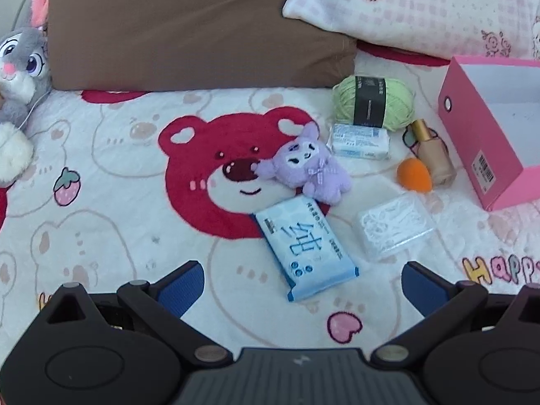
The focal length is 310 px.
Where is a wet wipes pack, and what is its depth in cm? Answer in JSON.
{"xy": [312, 258], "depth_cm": 33.4}
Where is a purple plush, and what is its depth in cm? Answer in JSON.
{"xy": [304, 163], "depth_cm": 38.3}
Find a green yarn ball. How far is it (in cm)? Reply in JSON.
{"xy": [399, 111], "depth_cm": 40.5}
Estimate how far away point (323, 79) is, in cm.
48.5
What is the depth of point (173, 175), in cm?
41.5
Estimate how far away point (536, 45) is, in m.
0.48
